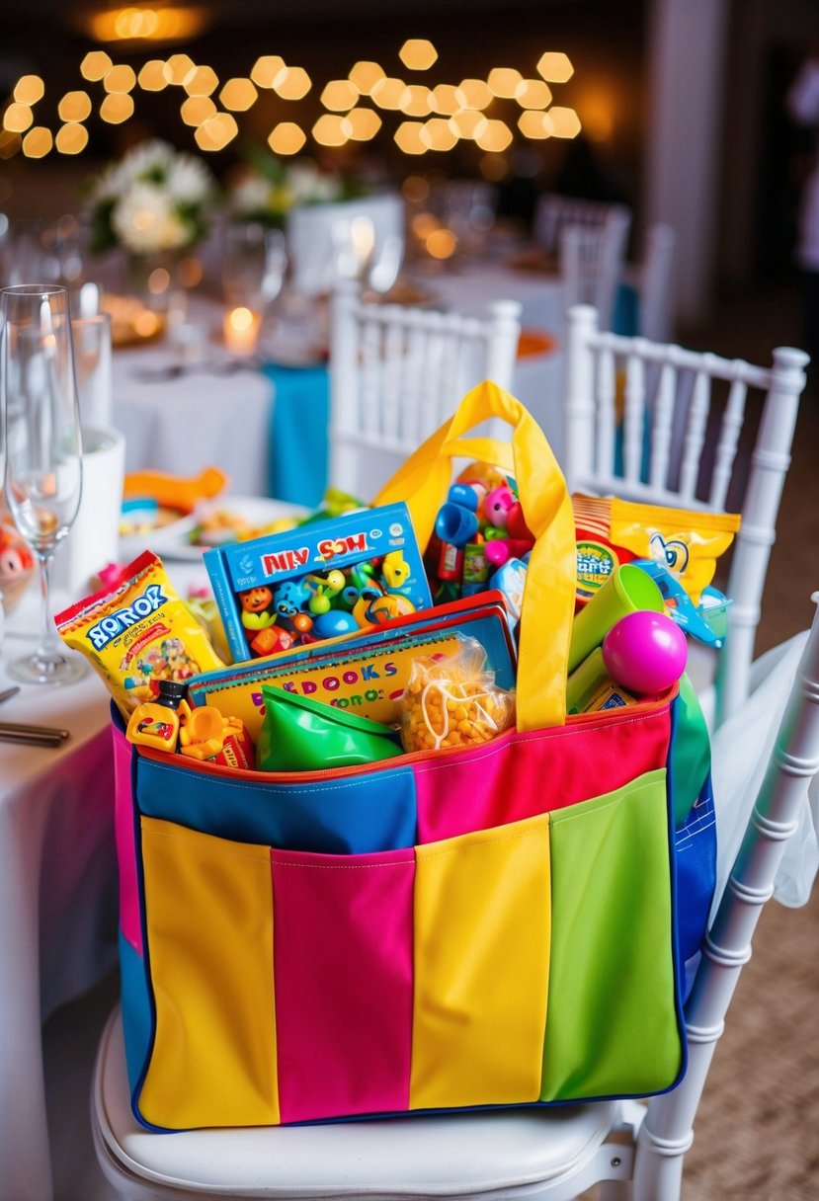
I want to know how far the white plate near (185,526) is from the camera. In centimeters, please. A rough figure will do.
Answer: 195cm from the camera.
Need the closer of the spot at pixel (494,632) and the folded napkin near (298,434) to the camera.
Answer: The spot at pixel (494,632), by the look of it.
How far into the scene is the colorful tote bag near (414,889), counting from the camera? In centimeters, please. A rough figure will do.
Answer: Depth: 132cm.
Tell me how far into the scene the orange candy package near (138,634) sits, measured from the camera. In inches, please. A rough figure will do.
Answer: Roughly 56in from the viewpoint.
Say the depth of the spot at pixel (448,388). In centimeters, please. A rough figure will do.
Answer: 259cm from the camera.
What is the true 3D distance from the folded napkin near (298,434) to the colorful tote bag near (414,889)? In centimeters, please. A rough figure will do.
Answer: Looks like 172cm.
